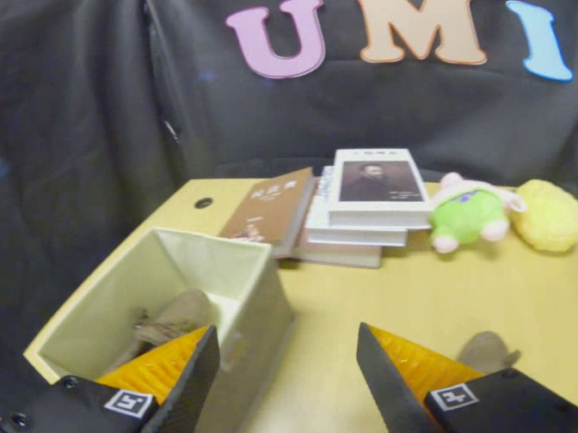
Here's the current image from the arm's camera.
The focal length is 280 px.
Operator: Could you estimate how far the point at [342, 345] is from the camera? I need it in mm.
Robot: ~338 mm
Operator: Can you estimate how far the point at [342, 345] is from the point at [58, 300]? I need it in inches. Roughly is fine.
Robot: ~31 in
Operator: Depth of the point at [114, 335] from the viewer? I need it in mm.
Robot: ~303 mm
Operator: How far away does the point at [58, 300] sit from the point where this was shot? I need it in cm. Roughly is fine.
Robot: ~57 cm
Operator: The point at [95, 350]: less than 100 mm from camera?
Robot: No
